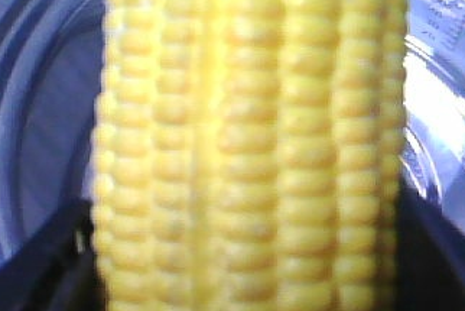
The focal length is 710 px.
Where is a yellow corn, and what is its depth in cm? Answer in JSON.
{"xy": [251, 113], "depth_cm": 8.8}
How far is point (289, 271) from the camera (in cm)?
8.7
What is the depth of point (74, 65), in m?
0.29
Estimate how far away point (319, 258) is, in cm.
8.8
